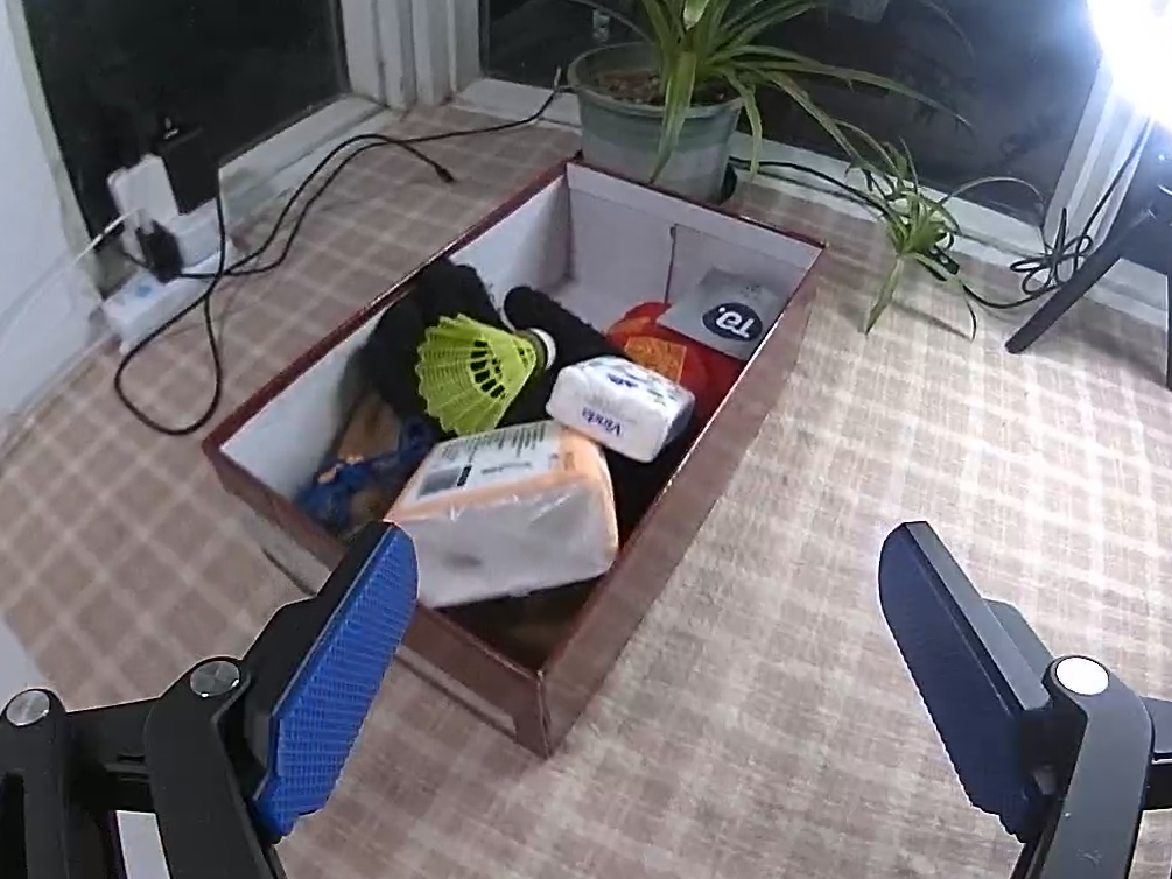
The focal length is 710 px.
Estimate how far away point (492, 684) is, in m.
0.233
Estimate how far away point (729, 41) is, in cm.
55.8
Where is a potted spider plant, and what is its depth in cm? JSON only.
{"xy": [639, 122], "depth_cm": 52.0}
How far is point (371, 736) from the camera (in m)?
0.267
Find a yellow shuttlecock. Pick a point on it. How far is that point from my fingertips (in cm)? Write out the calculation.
Where the fingertips would meet: pixel (648, 522), depth ~ 13.1 cm
Yellow shuttlecock: pixel (471, 370), depth ~ 35.2 cm
Ahead = object depth - fingertip depth = 35.2 - 13.1 = 22.1 cm
Right of the fingertips ~ -9.0 cm
Down from the fingertips ~ -1.8 cm
Distance = sqrt(ahead**2 + right**2 + down**2) = sqrt(22.1**2 + (-9.0)**2 + (-1.8)**2) = 23.9 cm
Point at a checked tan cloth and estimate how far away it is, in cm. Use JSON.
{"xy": [750, 870], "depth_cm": 23.7}
